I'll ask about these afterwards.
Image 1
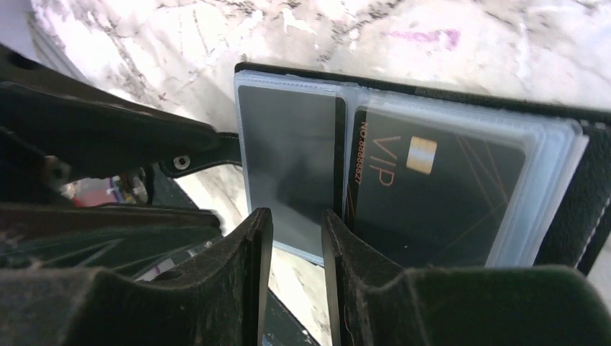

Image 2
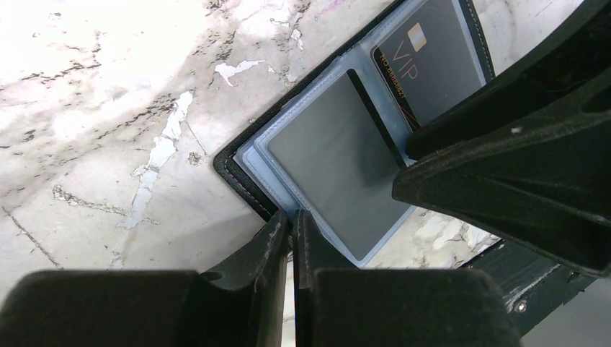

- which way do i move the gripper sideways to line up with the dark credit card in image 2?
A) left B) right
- B
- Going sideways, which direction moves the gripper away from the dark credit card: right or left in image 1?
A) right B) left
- B
